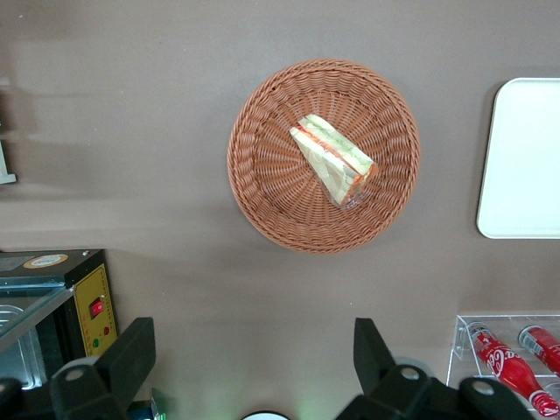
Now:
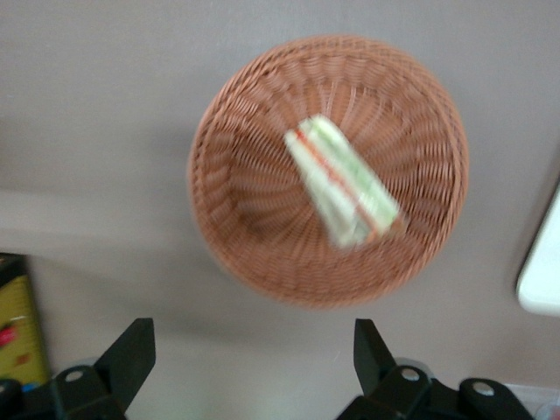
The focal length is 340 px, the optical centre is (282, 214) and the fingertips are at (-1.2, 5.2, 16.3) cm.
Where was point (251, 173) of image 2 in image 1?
[269, 161]
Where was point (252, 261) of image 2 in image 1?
[276, 225]
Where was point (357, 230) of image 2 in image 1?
[348, 178]
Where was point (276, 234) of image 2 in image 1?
[290, 206]
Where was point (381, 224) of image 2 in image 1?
[363, 169]
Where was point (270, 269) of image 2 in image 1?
[290, 231]
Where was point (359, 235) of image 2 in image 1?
[349, 183]
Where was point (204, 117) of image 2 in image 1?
[236, 121]
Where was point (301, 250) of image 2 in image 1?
[311, 216]
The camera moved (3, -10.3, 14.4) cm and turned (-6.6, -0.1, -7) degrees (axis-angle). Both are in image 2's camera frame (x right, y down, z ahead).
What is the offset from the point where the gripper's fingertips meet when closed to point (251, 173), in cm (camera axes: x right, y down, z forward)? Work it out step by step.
Same point in image 1: (269, 161)
Lens distortion: small
Corrected for the turn = (269, 161) rotated by (6.6, 0.1, 7) degrees = (278, 119)
Disparity in y = 119 − 173 = -54 px
Pixels from centre = 119 − 214 = -95 px
Depth = (focal length × move down − pixels from centre × move ahead) / disparity = (340 × (-10.3) − (-95) × 14.4) / (-54) = (-3502 − (-1368)) / (-54) = -2134 / (-54) = 39.5 cm
Right of the camera = (x − centre x) × depth / focal length = (251 − 282) × 39.5 / 340 = -3.6 cm
Down from the camera = (y − centre y) × depth / focal length = (173 − 214) × 39.5 / 340 = -4.8 cm
Offset = (right, down, depth) − fingertips = (-3.6, -4.8, 39.5) − (-1.2, 5.2, 16.3) = (-2.4, -10.0, 23.2) cm
Between the fingers? no
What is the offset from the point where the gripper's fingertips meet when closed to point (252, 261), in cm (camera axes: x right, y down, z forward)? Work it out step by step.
Same point in image 1: (276, 225)
Lens distortion: small
Corrected for the turn = (276, 225) rotated by (6.6, 0.1, 7) degrees = (278, 185)
Disparity in y = 185 − 261 = -76 px
Pixels from centre = 185 − 214 = -29 px
Depth = (focal length × move down − pixels from centre × move ahead) / disparity = (340 × (-10.3) − (-29) × 14.4) / (-76) = (-3502 − (-417.6)) / (-76) = -3084.4 / (-76) = 40.6 cm
Right of the camera = (x − centre x) × depth / focal length = (252 − 282) × 40.6 / 340 = -3.6 cm
Down from the camera = (y − centre y) × depth / focal length = (261 − 214) × 40.6 / 340 = 5.6 cm
Offset = (right, down, depth) − fingertips = (-3.6, 5.6, 40.6) − (-1.2, 5.2, 16.3) = (-2.4, 0.4, 24.3) cm
Between the fingers? no
